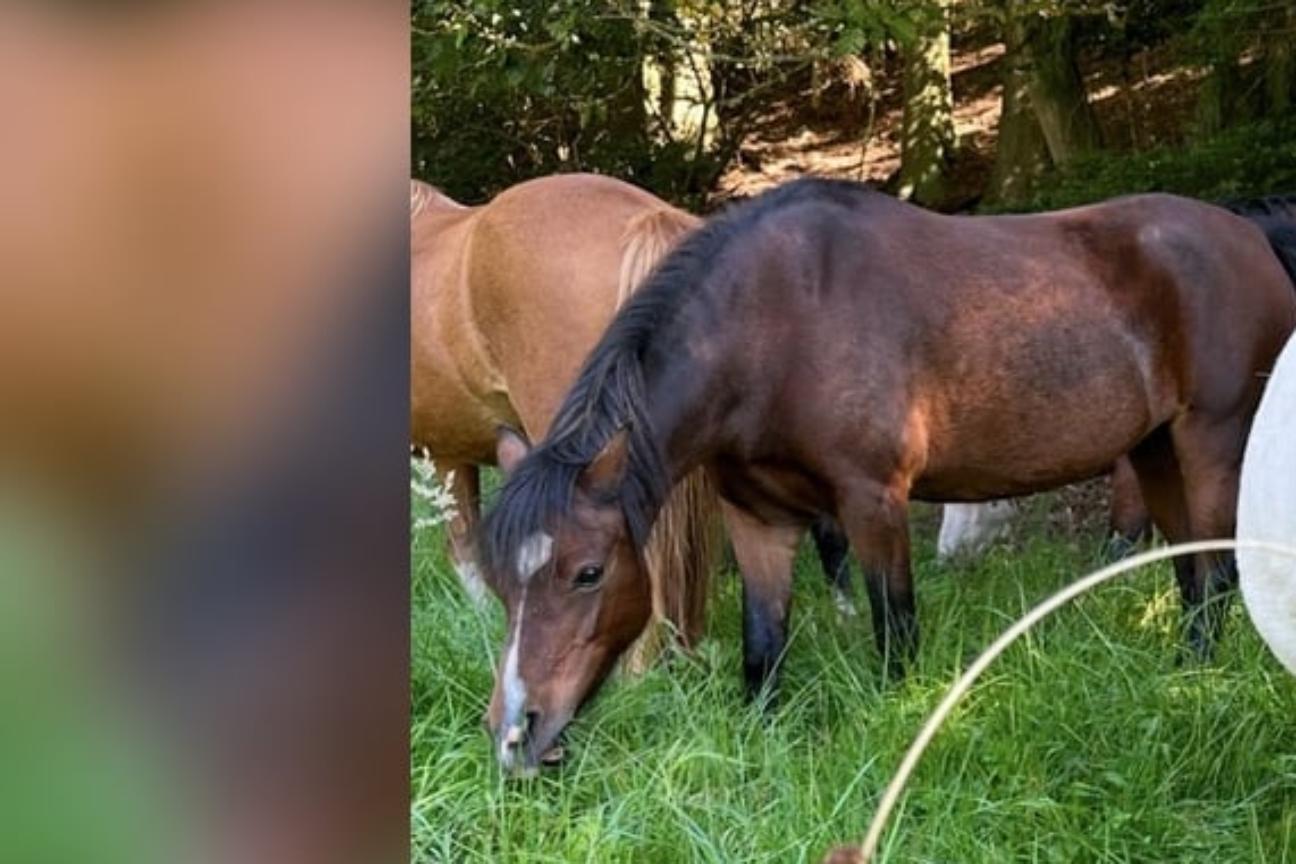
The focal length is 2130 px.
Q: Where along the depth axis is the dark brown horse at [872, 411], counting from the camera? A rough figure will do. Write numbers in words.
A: Four hundred eighty centimetres
